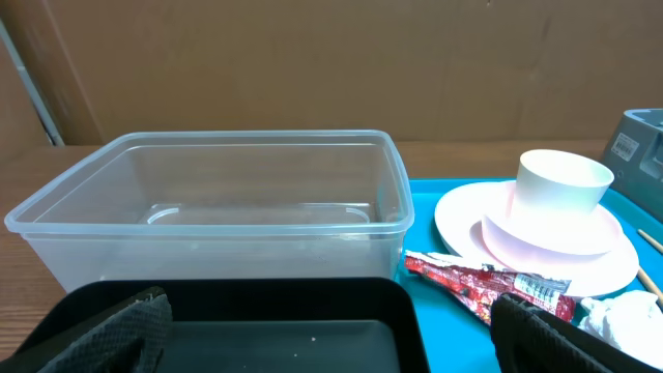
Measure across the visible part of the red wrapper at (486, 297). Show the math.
Real size ≈ 4.5 cm
Endpoints: (482, 319), (493, 265)
Size in pixels = √((493 - 482)² + (319 - 265)²) = 55 px
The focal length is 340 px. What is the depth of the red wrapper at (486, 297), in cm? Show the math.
Distance = focal length · real size / size in pixels = 340 · 4.5 / 55 = 27.8 cm
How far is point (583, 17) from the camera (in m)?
0.502
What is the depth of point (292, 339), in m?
0.267
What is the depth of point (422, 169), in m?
0.519
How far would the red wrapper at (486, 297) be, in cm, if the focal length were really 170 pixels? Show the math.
Distance = focal length · real size / size in pixels = 170 · 4.5 / 55 = 13.9 cm
